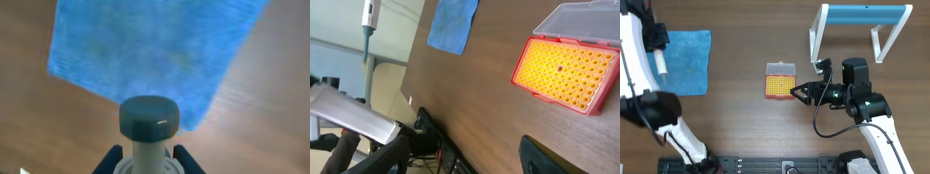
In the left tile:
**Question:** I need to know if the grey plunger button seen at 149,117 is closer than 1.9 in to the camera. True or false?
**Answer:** false

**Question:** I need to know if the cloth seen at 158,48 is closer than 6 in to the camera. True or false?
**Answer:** false

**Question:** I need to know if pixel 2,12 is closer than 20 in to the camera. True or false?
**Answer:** true

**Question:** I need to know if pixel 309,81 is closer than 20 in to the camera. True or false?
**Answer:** true

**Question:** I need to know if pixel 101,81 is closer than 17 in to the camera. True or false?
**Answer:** true

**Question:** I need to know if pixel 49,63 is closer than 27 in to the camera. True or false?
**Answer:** true

